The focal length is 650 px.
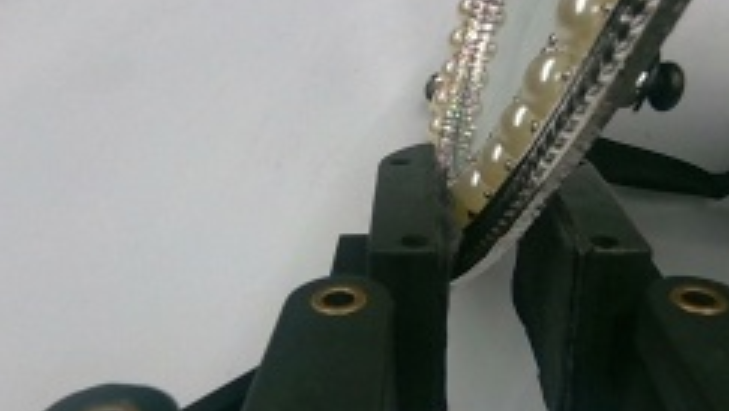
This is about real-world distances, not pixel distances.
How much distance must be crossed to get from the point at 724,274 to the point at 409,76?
0.107 m

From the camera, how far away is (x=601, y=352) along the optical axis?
0.253ft

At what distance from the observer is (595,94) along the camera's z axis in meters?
0.066

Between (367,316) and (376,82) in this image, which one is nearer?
(367,316)

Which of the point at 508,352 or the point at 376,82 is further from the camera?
the point at 376,82

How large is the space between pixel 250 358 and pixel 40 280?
0.067m

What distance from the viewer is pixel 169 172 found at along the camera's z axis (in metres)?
0.196

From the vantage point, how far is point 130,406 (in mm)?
64

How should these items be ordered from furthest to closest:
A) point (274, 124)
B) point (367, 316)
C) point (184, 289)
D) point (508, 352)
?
point (274, 124)
point (184, 289)
point (508, 352)
point (367, 316)

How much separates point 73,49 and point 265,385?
0.715 ft

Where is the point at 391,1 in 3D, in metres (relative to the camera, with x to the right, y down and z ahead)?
(0.010, -0.071, 0.229)

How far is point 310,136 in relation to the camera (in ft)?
0.638

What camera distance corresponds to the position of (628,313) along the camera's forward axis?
0.247 feet

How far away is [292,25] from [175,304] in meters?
0.110

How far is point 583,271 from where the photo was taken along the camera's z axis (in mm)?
75

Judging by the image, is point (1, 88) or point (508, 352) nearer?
point (508, 352)

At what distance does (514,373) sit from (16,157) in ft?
0.548

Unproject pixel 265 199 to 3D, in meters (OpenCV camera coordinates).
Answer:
(-0.026, -0.001, 0.183)

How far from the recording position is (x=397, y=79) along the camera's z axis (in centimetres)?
20.3

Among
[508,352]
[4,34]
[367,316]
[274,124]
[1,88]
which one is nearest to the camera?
[367,316]

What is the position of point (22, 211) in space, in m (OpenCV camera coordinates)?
(-0.097, 0.002, 0.198)

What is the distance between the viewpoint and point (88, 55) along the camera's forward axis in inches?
9.53

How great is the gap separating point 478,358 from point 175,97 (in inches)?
5.26
